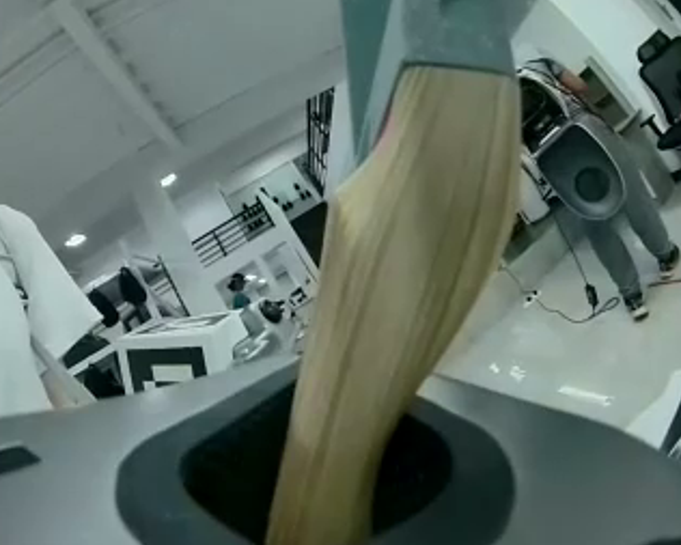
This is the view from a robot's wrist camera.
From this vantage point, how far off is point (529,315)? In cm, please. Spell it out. two hundred twenty-five centimetres
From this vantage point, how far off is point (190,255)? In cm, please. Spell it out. two hundred sixty centimetres
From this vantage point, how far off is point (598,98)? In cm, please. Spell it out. two hundred two centimetres
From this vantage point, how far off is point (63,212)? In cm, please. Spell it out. two hundred forty-nine centimetres
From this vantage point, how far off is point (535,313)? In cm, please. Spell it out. two hundred twenty centimetres
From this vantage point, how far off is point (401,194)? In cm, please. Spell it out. six centimetres
